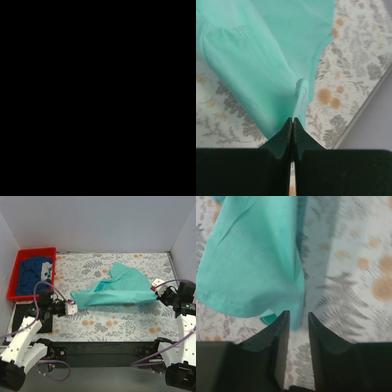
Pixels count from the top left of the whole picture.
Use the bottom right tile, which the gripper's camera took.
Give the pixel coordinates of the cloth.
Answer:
(249, 257)

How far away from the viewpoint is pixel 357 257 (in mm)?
277

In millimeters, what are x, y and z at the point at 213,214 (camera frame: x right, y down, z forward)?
(-211, -209, 426)

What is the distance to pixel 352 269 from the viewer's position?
28.0 centimetres

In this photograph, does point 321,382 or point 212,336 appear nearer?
point 321,382

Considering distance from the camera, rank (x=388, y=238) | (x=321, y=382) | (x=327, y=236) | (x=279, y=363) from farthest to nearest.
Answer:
(x=327, y=236)
(x=388, y=238)
(x=279, y=363)
(x=321, y=382)

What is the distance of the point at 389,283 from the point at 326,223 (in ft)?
0.52

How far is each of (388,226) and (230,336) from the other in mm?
398

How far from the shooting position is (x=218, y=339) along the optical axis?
0.41m

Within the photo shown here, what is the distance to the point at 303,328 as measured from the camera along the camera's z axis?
1.032ft

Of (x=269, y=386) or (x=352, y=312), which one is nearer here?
(x=269, y=386)

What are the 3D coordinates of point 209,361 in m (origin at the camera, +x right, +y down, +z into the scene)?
(-0.017, 0.013, 0.032)

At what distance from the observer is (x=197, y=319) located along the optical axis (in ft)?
1.44

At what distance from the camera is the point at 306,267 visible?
1.033ft

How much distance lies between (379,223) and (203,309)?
0.45 metres

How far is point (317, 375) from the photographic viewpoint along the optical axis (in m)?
0.09

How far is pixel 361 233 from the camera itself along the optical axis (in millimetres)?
276

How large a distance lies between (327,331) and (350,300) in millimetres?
202
